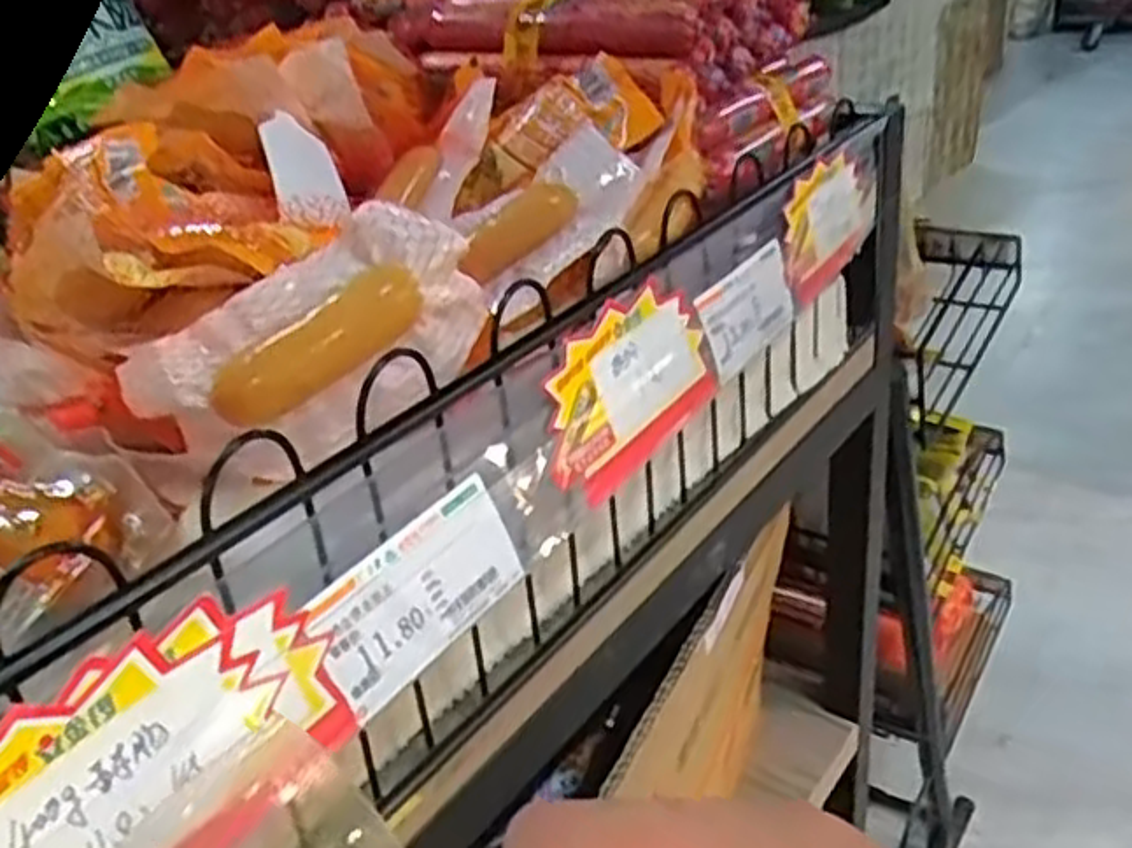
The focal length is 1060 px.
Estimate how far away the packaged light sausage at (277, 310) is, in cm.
35.9
